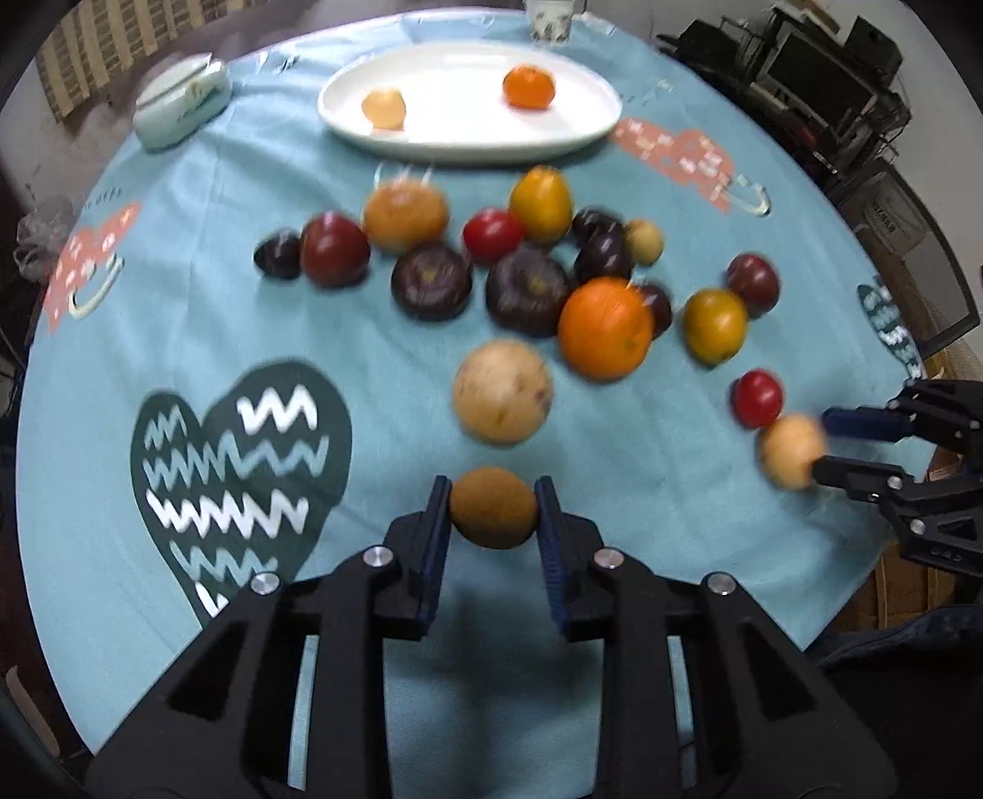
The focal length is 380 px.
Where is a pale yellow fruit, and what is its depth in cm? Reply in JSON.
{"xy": [791, 450], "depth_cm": 14.4}
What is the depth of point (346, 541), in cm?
13.7
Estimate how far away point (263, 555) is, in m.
0.128
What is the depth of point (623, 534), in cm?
14.9
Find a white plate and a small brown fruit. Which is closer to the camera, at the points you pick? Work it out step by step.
White plate: pixel (470, 133), depth: about 23.8 cm
Small brown fruit: pixel (492, 515), depth: about 10.2 cm
Compare the depths: 10.2 < 23.8
Closer: small brown fruit
